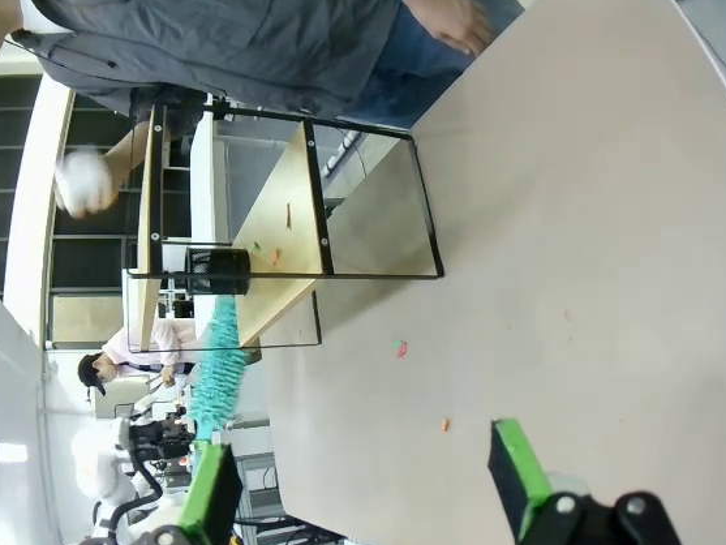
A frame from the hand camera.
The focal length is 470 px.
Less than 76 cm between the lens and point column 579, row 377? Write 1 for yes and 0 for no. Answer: 1
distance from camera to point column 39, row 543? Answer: 336.3 cm
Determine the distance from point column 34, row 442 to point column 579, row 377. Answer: 555.0 cm
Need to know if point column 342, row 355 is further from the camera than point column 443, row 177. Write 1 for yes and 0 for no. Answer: 1
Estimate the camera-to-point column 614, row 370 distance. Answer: 35.7 cm
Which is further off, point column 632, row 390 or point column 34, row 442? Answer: Point column 34, row 442
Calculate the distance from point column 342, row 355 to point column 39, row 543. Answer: 486.1 cm
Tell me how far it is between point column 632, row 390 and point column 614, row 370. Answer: 2.5 cm
